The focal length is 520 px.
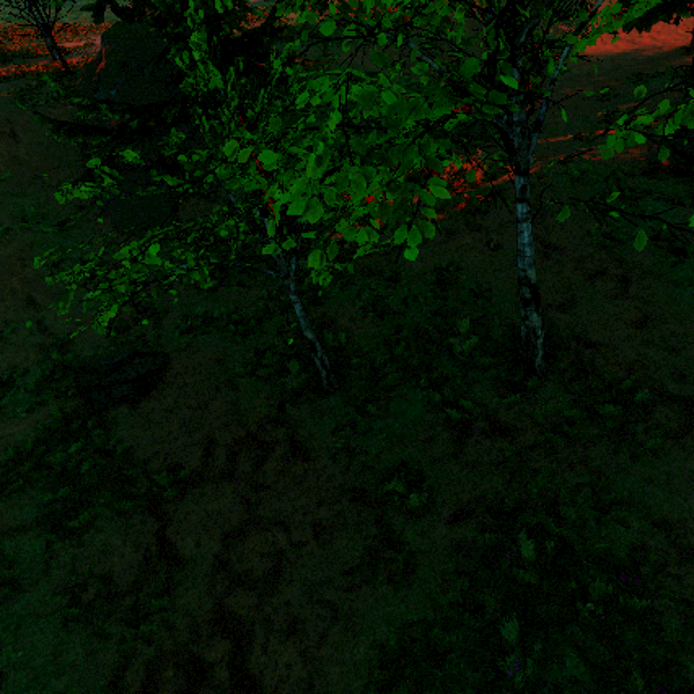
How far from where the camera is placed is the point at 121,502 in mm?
7893

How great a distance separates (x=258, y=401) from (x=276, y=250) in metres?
5.81

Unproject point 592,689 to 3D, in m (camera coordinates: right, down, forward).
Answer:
(2.22, 3.06, 4.64)

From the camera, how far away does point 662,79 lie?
54.3ft

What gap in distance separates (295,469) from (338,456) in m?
0.65

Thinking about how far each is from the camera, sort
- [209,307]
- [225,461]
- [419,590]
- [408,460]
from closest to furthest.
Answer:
1. [419,590]
2. [408,460]
3. [225,461]
4. [209,307]

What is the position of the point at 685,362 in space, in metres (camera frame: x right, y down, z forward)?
(4.87, 0.22, 7.03)

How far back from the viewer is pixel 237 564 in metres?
6.89

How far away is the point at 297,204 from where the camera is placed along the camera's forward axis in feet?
12.0

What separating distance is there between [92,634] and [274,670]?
7.68 ft

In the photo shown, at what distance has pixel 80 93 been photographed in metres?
15.9

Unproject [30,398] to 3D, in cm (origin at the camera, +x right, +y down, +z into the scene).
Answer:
(-629, 99, 1131)

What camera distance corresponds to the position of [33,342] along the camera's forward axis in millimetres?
13103

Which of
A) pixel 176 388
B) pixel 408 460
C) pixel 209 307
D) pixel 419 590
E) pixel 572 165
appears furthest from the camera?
pixel 209 307

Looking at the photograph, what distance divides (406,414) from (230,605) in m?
3.37

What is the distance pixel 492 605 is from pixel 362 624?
1420 millimetres

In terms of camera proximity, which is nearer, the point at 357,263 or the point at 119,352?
the point at 119,352

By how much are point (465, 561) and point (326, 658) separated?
1778mm

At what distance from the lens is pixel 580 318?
8.29 meters

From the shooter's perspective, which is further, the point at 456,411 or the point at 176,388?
the point at 176,388

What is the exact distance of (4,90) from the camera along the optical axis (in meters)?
17.8

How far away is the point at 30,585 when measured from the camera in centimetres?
719
